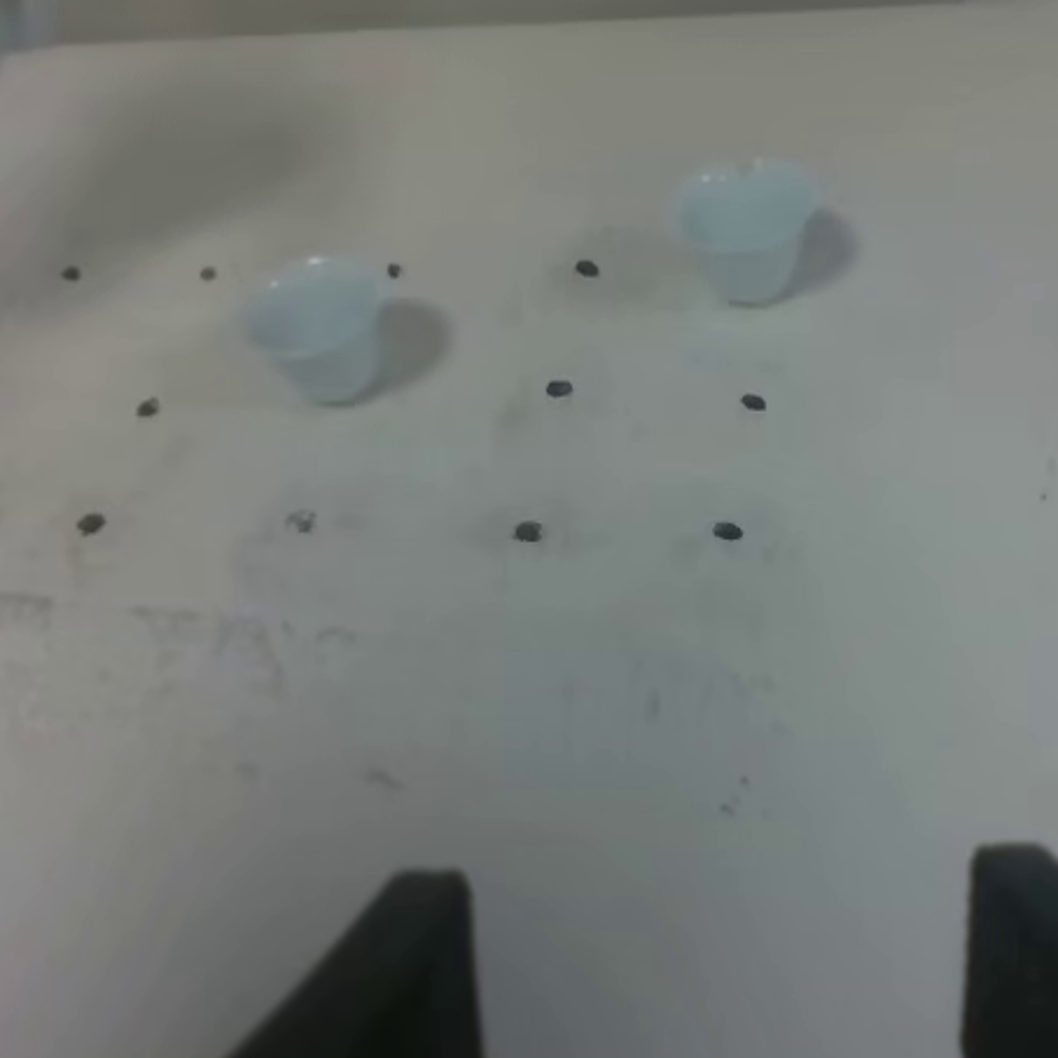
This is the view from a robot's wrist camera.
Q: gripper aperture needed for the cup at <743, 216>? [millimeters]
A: 51 mm
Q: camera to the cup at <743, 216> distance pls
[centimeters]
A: 55.2 cm
